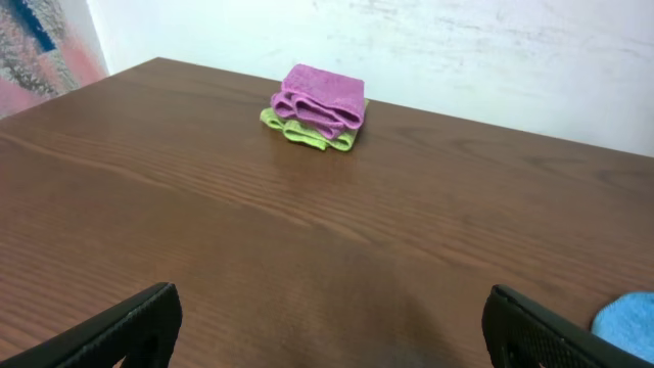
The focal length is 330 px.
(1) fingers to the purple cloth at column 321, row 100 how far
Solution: 35.2 cm
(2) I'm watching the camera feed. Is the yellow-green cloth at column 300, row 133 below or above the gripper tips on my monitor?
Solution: above
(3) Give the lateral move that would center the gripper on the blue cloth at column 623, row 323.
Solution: right: 25.1 cm
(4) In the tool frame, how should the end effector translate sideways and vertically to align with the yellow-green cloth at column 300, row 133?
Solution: left: 3.8 cm / down: 6.2 cm
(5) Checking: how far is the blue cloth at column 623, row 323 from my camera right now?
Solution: 28.0 cm
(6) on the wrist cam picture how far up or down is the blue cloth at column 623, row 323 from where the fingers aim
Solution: down: 15.7 cm
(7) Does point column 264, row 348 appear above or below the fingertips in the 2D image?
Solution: below
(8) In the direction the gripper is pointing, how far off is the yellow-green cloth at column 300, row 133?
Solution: 35.6 cm
